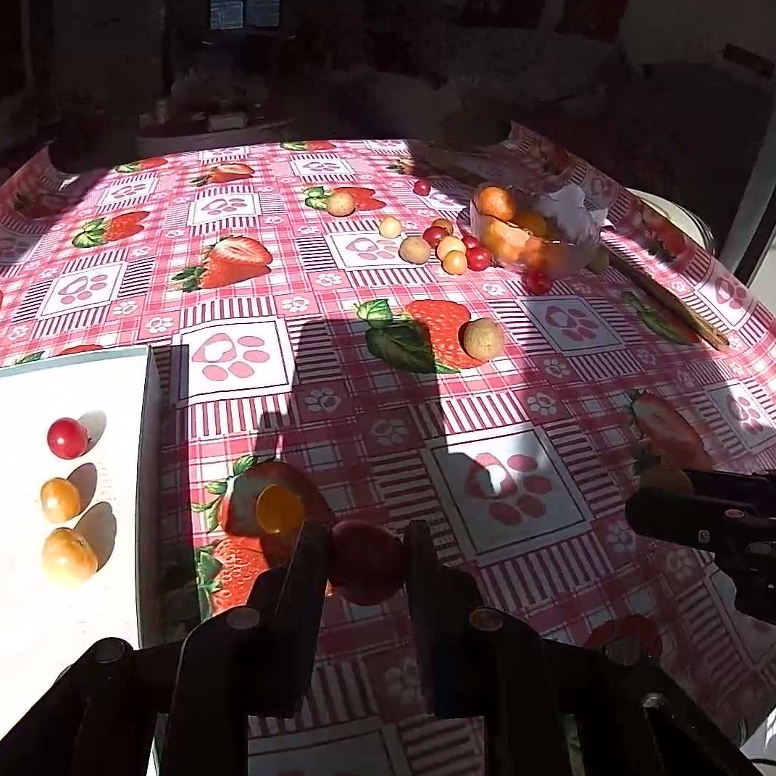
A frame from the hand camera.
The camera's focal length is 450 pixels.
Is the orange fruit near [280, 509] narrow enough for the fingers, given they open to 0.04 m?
yes
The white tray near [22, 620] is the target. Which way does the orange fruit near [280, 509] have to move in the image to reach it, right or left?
left
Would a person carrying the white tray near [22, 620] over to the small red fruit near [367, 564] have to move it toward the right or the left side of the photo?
right
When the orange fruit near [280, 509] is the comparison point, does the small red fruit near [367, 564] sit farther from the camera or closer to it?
closer
